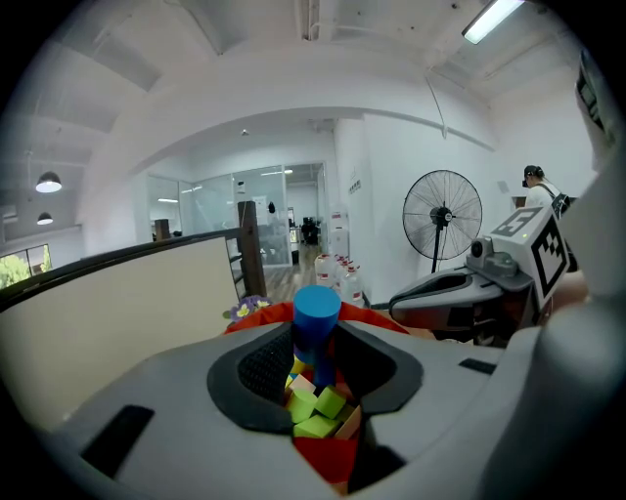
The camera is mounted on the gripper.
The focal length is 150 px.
- closest to lens, the surface at (227, 218) or the cylinder at (316, 322): The cylinder at (316, 322)
- farther from viewpoint the surface at (276, 207) vs the surface at (427, 145): The surface at (276, 207)
- shallower of the surface at (355, 174) and the surface at (259, 150): The surface at (355, 174)
- farther from viewpoint the surface at (277, 120) vs the surface at (190, 233): The surface at (190, 233)
- range the surface at (190, 233) to the surface at (427, 145): 4.8 metres
